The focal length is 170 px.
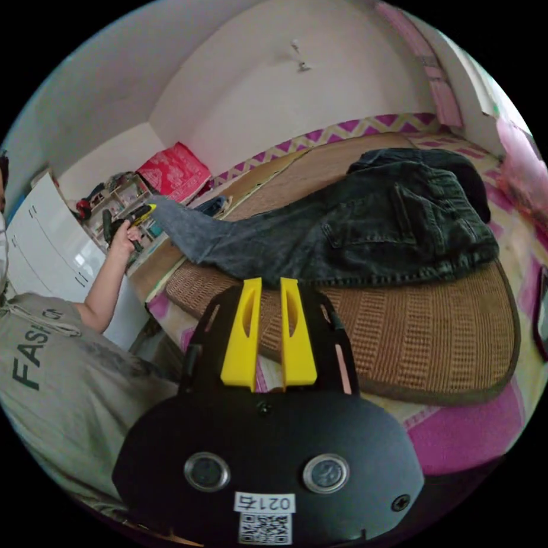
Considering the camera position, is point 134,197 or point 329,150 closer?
point 329,150

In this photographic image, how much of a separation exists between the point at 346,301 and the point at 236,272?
351 millimetres

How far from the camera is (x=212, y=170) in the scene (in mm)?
3042

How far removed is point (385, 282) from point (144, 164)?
157.67 inches

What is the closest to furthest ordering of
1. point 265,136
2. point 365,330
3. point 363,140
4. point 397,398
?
point 397,398 → point 365,330 → point 363,140 → point 265,136

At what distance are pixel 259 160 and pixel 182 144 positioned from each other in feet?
6.232

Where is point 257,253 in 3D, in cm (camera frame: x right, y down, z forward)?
(-5.6, -6.8, 56.4)

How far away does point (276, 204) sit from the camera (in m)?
0.856

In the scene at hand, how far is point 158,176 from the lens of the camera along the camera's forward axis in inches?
98.74

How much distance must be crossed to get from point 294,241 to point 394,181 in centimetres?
39.2

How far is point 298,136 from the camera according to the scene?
1.907m

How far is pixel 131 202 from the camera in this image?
259.9 centimetres

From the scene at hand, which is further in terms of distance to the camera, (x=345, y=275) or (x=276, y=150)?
(x=276, y=150)

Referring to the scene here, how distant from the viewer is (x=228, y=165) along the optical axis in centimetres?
279.4

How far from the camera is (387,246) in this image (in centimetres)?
34.2

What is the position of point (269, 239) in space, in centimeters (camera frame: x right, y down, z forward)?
(-1.5, -12.8, 60.6)

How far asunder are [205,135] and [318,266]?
3.551 m

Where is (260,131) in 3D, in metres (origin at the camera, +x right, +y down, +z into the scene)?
(-0.205, -2.210, 2.046)

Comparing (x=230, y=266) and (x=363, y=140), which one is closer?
(x=230, y=266)

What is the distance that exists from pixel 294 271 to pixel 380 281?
0.208m

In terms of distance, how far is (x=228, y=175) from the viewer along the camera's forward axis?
2964mm

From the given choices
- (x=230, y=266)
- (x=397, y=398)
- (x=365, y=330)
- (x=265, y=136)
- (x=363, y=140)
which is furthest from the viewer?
(x=265, y=136)

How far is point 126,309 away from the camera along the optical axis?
226.4 cm
